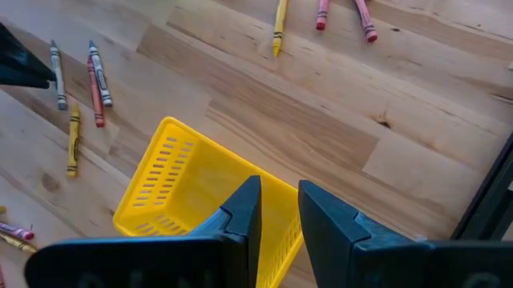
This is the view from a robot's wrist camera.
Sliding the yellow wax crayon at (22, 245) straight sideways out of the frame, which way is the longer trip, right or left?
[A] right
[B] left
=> A
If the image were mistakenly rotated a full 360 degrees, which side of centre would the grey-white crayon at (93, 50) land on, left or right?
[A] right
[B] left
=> B
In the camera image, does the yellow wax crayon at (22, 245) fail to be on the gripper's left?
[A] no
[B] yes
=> A
